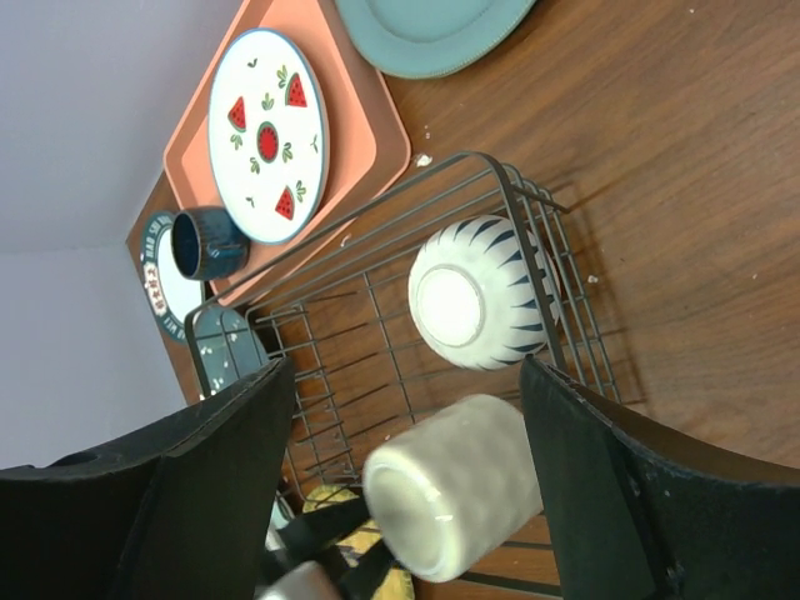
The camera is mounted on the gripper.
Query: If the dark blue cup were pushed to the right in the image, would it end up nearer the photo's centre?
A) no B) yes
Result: B
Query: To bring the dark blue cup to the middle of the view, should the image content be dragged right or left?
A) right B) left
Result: A
